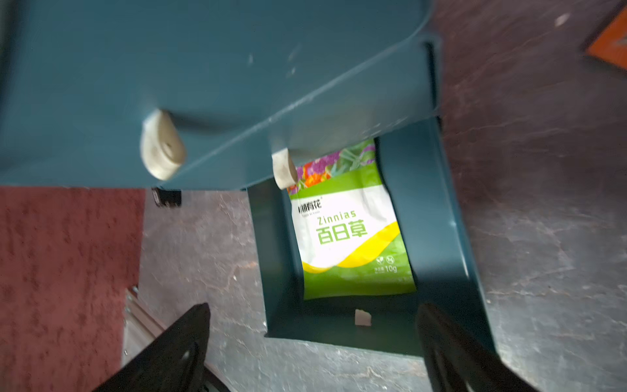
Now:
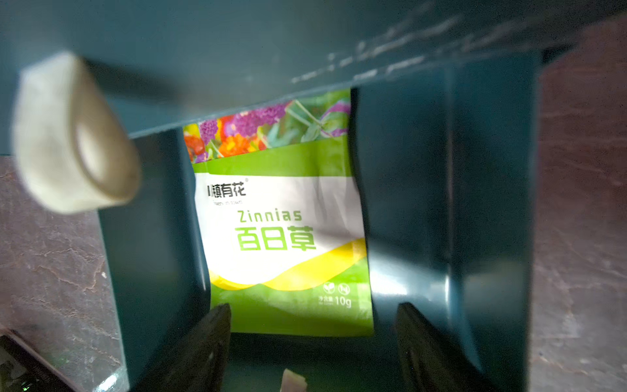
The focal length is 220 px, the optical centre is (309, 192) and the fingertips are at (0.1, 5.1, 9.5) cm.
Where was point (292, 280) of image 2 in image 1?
[355, 258]
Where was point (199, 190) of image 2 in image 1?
[294, 211]
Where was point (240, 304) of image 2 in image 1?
[323, 281]
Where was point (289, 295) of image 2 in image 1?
[354, 270]
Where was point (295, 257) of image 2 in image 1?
[355, 242]
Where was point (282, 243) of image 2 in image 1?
[346, 234]
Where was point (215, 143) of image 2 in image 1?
[302, 180]
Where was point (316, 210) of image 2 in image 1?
[364, 208]
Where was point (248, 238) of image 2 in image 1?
[324, 235]
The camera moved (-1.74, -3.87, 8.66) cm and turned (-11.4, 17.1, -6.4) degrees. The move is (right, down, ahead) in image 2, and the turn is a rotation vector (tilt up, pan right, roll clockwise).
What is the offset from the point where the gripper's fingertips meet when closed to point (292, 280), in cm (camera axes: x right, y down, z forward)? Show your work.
In image 1: (355, 258)
Lens distortion: small
Corrected for the turn = (355, 258) rotated by (11.4, -17.1, 6.4) degrees = (283, 213)
Shift in y = 213 − 280 = -67 px
Pixels from centre = 213 − 192 = 21 px
Depth = (focal length × move down − pixels from centre × move ahead) ÷ shift = (220 × (-3.87) − 21 × 8.66) ÷ (-67) = (-851.4 − 181.86) ÷ (-67) = -1033.26 ÷ (-67) = 15.4 cm
Right of the camera ≈ -1.2 cm
Down from the camera ≈ 5.7 cm
From the fingertips = (right, down, depth) − fingertips = (-1.2, 5.7, 15.4) − (0.1, 5.1, 9.5) = (-1.3, 0.6, 5.9) cm
Is that point where the fingertips would close? no
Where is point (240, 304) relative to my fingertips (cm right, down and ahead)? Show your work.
In image 1: (323, 281)
Lens distortion: small
Corrected for the turn = (323, 281) rotated by (11.4, -17.1, 6.4) degrees = (250, 232)
Shift in y = 232 − 304 = -72 px
Pixels from centre = 232 − 192 = 40 px
Depth = (focal length × move down − pixels from centre × move ahead) ÷ shift = (220 × (-3.87) − 40 × 8.66) ÷ (-72) = (-851.4 − 346.4) ÷ (-72) = -1197.8 ÷ (-72) = 16.6 cm
Right of the camera ≈ -5.3 cm
Down from the camera ≈ 7.9 cm
From the fingertips = (right, down, depth) − fingertips = (-5.3, 7.9, 16.6) − (0.1, 5.1, 9.5) = (-5.4, 2.8, 7.1) cm
Is that point where the fingertips would close? no
